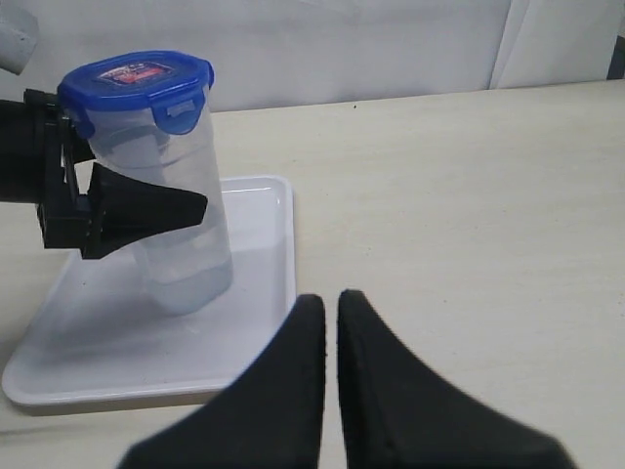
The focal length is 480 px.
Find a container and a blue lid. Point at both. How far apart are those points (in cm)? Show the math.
Container: at (138, 105), depth ≈ 26.3 cm
Blue lid: at (163, 82), depth ≈ 27.4 cm
Offset in the image plane ≈ 1.8 cm
Depth offset = 27.4 - 26.3 = 1.1 cm
Distance = sqrt(offset in the image plane^2 + depth offset^2) = sqrt(1.8^2 + 1.1^2) = 2.1 cm
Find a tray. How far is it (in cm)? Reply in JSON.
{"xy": [96, 344], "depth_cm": 35.5}
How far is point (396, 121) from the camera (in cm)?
64.8
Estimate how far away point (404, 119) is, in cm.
65.3
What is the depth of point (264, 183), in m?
0.520
